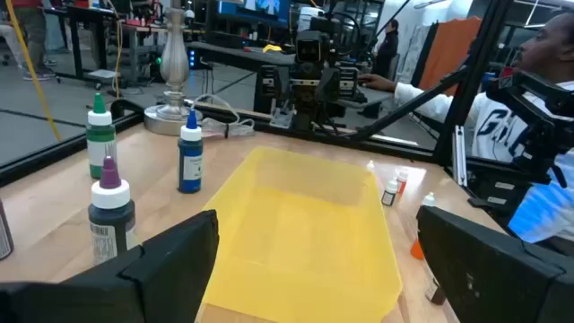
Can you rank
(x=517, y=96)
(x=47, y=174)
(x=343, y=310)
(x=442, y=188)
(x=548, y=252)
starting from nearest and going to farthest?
(x=548, y=252) < (x=343, y=310) < (x=47, y=174) < (x=442, y=188) < (x=517, y=96)

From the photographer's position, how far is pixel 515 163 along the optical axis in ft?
2.479

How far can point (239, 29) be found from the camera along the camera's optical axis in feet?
4.196

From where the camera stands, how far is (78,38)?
11.387ft

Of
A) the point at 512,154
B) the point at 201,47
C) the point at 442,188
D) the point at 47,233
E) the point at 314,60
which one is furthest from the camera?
the point at 201,47

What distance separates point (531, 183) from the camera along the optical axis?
2.373 feet

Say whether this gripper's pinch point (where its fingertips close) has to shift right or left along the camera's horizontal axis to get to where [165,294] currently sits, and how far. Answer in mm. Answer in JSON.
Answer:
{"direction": "left", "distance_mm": 40}

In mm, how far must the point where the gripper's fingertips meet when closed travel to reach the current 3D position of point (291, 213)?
313

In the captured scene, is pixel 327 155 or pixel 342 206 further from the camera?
pixel 327 155

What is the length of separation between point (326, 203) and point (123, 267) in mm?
414

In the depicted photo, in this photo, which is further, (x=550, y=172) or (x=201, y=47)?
(x=201, y=47)

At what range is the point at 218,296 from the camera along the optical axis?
264 mm

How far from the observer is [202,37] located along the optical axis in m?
1.273

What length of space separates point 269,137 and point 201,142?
1.010ft

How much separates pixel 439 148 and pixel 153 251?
2.528 feet

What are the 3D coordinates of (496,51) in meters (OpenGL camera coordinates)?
(0.460, 0.251, -0.638)

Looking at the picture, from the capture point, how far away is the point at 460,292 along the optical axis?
0.272 ft

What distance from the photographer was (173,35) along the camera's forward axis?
0.577 m

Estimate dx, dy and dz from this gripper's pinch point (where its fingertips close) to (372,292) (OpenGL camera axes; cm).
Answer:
(5.6, -8.3, -12.1)

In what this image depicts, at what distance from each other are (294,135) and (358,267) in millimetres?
444

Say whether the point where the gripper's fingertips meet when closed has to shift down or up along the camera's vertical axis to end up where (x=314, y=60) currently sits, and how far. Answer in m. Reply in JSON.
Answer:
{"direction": "up", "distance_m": 0.210}

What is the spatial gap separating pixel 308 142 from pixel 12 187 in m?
0.541

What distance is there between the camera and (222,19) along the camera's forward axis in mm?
1220

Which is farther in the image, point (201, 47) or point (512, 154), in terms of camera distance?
point (201, 47)

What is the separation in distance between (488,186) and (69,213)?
0.864 metres

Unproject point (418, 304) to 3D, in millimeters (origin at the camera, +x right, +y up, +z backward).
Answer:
(136, -148, -304)

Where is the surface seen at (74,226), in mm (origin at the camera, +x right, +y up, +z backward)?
(-239, -69, -320)
